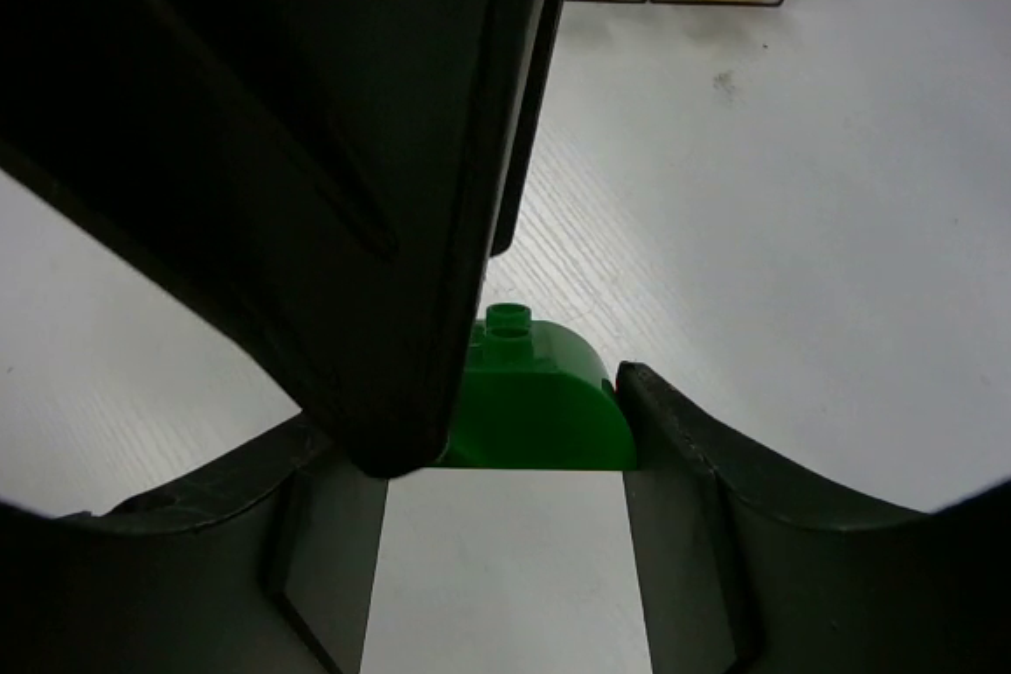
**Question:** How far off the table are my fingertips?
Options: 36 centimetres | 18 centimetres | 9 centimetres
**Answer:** 18 centimetres

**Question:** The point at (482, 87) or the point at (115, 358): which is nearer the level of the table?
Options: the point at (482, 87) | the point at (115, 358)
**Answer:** the point at (115, 358)

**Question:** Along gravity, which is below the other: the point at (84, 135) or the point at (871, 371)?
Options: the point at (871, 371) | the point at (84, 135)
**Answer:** the point at (871, 371)

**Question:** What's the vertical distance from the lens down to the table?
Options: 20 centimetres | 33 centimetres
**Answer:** 33 centimetres

